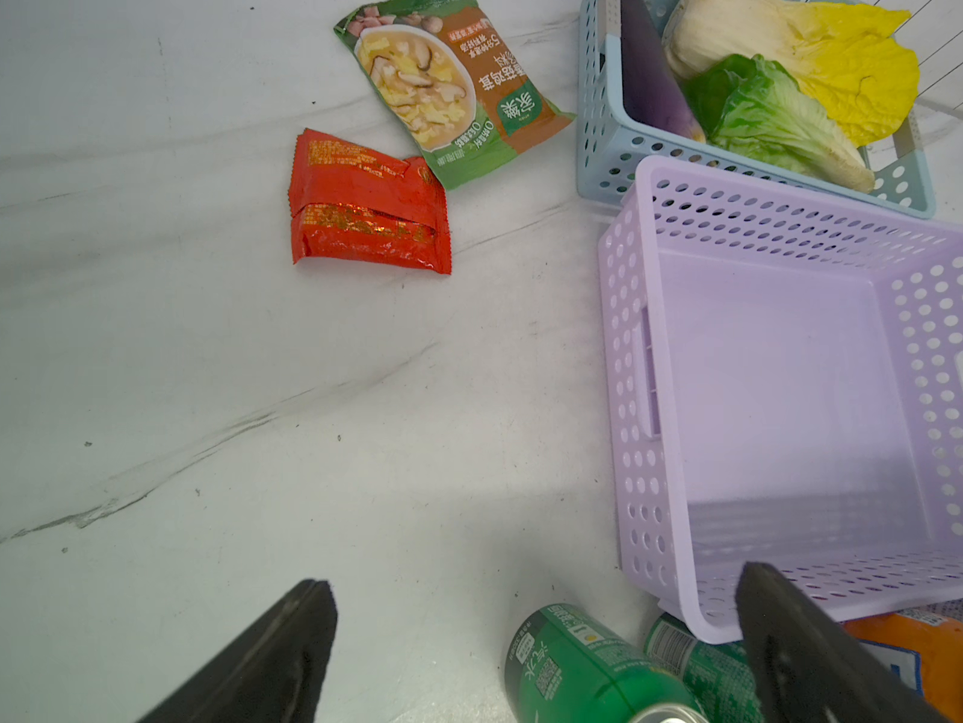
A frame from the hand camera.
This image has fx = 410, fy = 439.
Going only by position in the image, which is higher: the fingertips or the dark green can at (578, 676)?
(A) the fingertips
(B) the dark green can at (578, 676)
A
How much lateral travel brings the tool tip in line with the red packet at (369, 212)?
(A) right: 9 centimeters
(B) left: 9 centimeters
B
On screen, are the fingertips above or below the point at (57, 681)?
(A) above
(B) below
A
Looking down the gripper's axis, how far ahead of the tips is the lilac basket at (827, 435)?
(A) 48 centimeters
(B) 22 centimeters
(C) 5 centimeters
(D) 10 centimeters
B
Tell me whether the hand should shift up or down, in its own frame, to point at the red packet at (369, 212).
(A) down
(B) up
B
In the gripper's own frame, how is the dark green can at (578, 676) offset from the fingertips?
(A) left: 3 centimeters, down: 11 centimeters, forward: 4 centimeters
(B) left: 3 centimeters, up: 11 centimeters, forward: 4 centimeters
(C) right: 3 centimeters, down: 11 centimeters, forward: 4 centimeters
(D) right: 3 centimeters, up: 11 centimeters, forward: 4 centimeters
C
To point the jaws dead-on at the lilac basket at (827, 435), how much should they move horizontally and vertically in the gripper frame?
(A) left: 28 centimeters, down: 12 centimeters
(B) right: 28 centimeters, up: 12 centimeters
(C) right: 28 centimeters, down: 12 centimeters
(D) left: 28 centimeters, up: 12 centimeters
C
